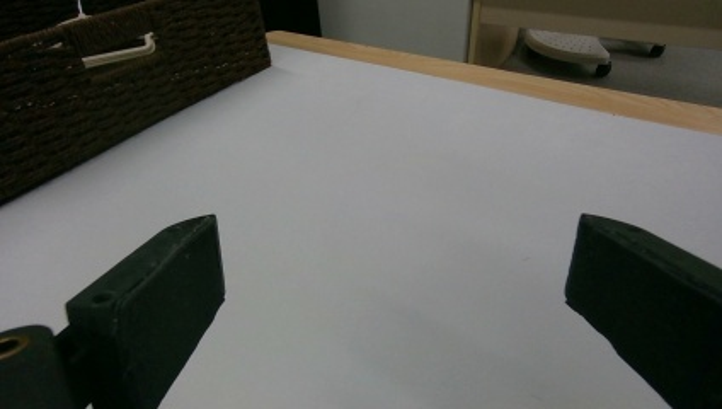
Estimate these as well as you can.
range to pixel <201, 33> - 44 centimeters
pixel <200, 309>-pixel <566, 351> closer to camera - Pixel <200, 309>
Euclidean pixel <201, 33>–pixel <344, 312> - 38 centimeters
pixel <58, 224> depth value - 32 centimeters
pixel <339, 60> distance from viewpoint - 53 centimeters
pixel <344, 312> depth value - 24 centimeters
